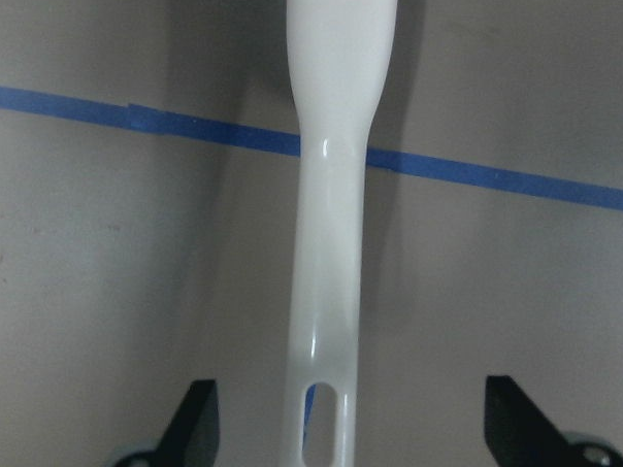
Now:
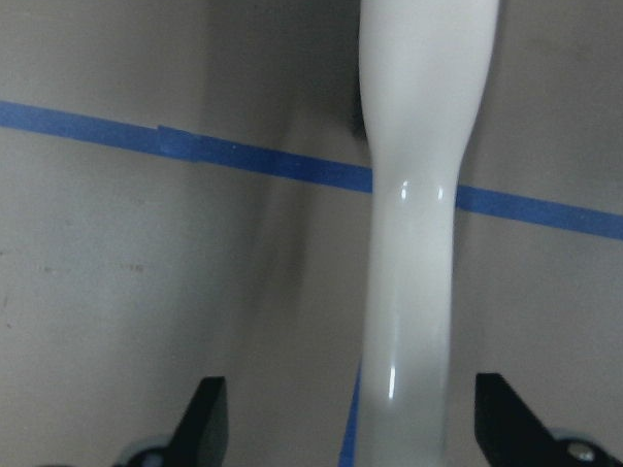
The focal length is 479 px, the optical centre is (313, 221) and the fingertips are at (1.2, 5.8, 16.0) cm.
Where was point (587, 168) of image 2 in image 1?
[499, 134]
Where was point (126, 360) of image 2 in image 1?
[108, 307]
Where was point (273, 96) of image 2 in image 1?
[227, 76]
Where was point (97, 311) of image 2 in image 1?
[81, 266]
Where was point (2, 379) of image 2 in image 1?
[0, 329]
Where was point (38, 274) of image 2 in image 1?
[29, 235]
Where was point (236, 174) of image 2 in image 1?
[198, 144]
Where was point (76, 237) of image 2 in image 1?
[61, 202]
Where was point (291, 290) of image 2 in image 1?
[247, 243]
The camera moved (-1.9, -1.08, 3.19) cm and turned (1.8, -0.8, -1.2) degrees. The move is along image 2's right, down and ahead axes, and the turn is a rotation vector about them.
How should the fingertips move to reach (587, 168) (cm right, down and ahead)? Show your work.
Match in image 1: (499, 134)
Lens distortion: small
With the camera's turn undone = (499, 134) rotated by (-1.8, 0.8, 1.2) degrees = (507, 153)
Disparity in x = 507 - 587 = -80 px
Pixels from centre = 507 - 313 = 194 px
Depth = (focal length × move right - pixels from centre × move ahead) / disparity = (479 × (-1.9) - 194 × 3.19) / (-80) = (-910.1 - 618.86) / (-80) = -1528.96 / (-80) = 19.1 cm
Right of the camera = (x - centre x) × depth / focal length = (587 - 313) × 19.1 / 479 = 10.9 cm
Down from the camera = (y - centre y) × depth / focal length = (168 - 221) × 19.1 / 479 = -2.1 cm
Offset = (right, down, depth) - fingertips = (10.9, -2.1, 19.1) - (1.2, 5.8, 16.0) = (9.7, -7.9, 3.1) cm
Between the fingers? no
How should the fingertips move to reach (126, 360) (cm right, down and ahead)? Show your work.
Match in image 1: (108, 307)
Lens distortion: small
With the camera's turn undone = (108, 307) rotated by (-1.8, 0.8, 1.2) degrees = (113, 318)
Disparity in y = 318 - 360 = -42 px
Pixels from centre = 318 - 221 = 97 px
Depth = (focal length × move down - pixels from centre × move ahead) / disparity = (479 × (-1.08) - 97 × 3.19) / (-42) = (-517.32 - 309.43) / (-42) = -826.75 / (-42) = 19.7 cm
Right of the camera = (x - centre x) × depth / focal length = (126 - 313) × 19.7 / 479 = -7.7 cm
Down from the camera = (y - centre y) × depth / focal length = (360 - 221) × 19.7 / 479 = 5.7 cm
Offset = (right, down, depth) - fingertips = (-7.7, 5.7, 19.7) - (1.2, 5.8, 16.0) = (-8.9, -0.1, 3.7) cm
Between the fingers? no
